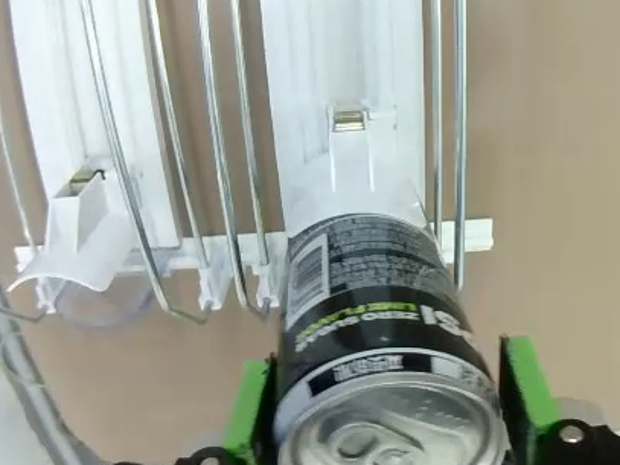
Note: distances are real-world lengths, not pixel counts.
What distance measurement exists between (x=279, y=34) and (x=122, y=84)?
0.239ft

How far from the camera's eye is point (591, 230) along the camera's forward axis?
255mm

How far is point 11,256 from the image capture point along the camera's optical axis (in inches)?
11.00

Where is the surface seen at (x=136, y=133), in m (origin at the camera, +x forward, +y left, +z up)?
(0.237, 0.079, 0.044)

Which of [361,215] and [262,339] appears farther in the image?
[262,339]

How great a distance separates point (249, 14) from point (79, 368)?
0.229m

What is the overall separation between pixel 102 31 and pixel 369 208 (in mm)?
138

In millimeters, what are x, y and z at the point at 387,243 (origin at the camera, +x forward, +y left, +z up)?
(160, -23, -3)

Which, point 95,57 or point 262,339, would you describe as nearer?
point 95,57

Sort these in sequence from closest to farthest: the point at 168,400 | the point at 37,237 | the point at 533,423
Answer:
the point at 533,423 < the point at 37,237 < the point at 168,400

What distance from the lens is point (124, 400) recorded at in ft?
1.060

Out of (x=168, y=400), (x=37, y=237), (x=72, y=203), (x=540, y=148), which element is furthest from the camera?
(x=168, y=400)

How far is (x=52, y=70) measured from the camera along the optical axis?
22.6 cm

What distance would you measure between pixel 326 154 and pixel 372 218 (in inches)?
2.11

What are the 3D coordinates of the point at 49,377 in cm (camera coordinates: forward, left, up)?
(32.0, 16.9, -9.2)

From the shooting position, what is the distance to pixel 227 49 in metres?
0.222

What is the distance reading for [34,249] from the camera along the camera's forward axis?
273 millimetres

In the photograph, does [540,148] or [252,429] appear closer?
[252,429]

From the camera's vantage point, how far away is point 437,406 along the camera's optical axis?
11.2 centimetres

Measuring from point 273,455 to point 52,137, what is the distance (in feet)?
0.624

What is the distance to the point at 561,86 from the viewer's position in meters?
0.223

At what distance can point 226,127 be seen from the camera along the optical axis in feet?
0.780

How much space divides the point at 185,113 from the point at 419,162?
10.6 centimetres
